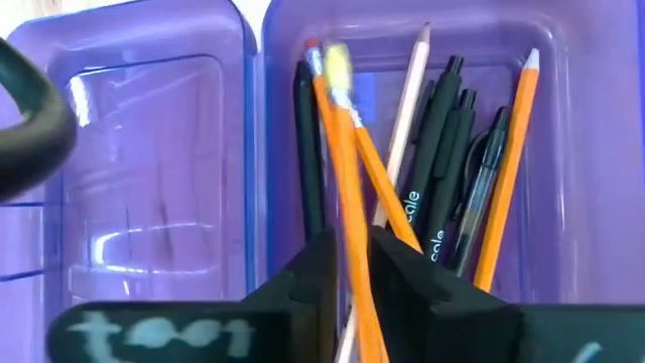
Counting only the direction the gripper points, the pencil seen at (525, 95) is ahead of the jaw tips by 4.9 cm.
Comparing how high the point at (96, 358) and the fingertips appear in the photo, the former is lower.
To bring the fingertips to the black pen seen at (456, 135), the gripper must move 4.7 cm to the right, 2.7 cm up and 4.5 cm forward.
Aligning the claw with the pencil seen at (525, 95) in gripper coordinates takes 7.7 cm to the right and 4.4 cm up.
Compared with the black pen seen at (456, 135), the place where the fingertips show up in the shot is lower.
